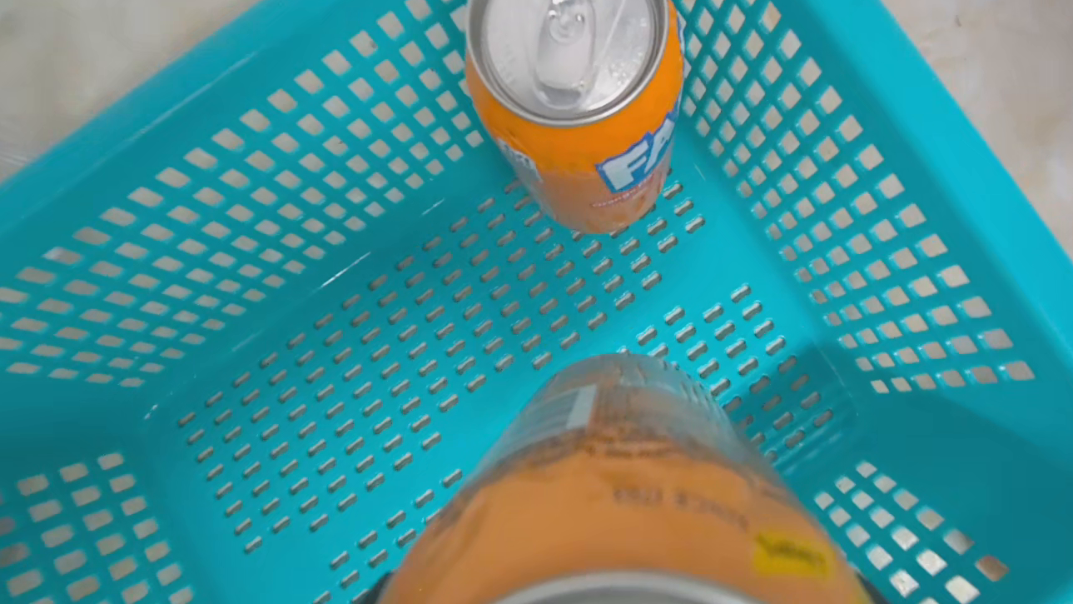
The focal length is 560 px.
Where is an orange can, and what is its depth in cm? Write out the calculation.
Position in the image: (578, 62)
Edges: (467, 75), (684, 75)
Size in the image = 684 - 467 = 217 px
True size: about 5.8 cm
Depth = focal length * true size / size in the image = 560 * 5.8 / 217 = 15.0 cm
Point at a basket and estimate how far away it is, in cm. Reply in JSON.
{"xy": [161, 395], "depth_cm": 25.3}
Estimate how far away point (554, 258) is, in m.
0.254
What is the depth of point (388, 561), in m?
0.245
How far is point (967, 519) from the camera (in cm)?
17.6
